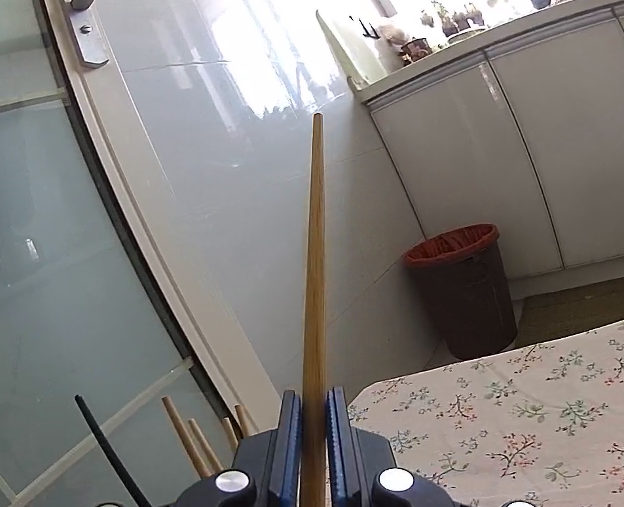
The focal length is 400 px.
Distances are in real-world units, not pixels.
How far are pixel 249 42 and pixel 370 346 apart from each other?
759mm

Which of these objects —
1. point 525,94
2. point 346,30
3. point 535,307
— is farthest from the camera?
point 346,30

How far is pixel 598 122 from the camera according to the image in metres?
0.812

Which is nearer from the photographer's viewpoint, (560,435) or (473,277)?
(560,435)

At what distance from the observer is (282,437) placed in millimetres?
92

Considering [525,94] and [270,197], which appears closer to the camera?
[270,197]

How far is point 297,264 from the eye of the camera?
2.541 feet

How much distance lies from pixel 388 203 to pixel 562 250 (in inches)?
20.61

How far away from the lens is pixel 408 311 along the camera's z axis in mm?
1045

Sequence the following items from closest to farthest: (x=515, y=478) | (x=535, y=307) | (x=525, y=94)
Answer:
(x=515, y=478) < (x=525, y=94) < (x=535, y=307)

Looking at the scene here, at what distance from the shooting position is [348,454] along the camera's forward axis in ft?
0.277

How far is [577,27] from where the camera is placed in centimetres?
74.5

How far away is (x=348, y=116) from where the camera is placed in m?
1.085

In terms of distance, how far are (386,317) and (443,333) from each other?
0.681ft

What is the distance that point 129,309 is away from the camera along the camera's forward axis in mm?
411

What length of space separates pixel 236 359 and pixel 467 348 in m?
0.735

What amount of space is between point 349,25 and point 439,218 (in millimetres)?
764

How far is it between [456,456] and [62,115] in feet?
1.892

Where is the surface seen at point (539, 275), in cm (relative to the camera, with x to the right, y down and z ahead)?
(67.2, 4.9, 106.4)

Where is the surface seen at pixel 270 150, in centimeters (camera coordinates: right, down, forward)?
(-8.3, -21.0, 80.4)

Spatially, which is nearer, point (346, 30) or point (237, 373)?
point (237, 373)

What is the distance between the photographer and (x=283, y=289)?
0.726 metres

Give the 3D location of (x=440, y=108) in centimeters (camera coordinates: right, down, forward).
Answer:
(35.8, -41.7, 105.5)
